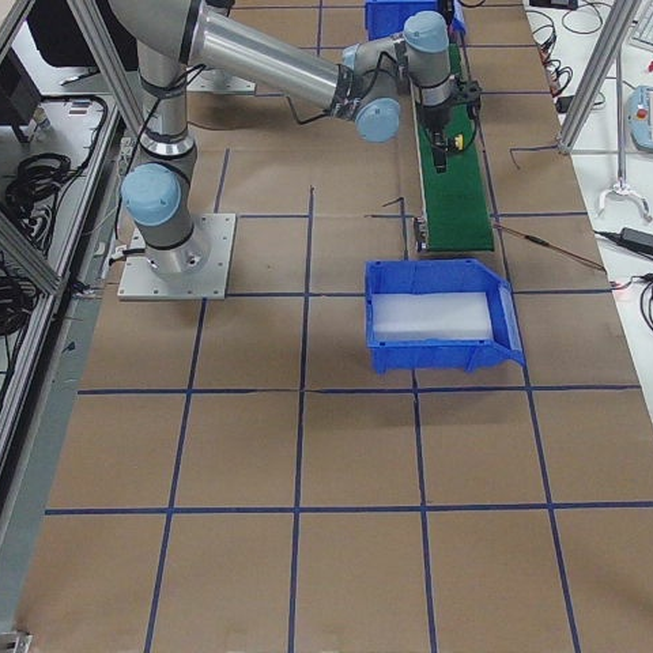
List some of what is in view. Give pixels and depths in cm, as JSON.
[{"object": "grey claw stand", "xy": [622, 188], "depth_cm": 141.8}, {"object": "white foam pad right bin", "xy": [408, 316], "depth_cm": 111.6}, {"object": "aluminium rack frame", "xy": [15, 193], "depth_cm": 217.0}, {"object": "aluminium frame post", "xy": [616, 26], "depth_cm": 110.1}]
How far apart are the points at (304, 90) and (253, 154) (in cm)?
63.5
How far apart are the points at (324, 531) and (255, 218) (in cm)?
77.7
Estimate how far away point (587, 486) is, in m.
0.96
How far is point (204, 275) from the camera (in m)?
1.19
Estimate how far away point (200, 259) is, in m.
1.20
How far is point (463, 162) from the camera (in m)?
1.30
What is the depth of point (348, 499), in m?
0.95
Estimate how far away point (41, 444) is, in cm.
182.3
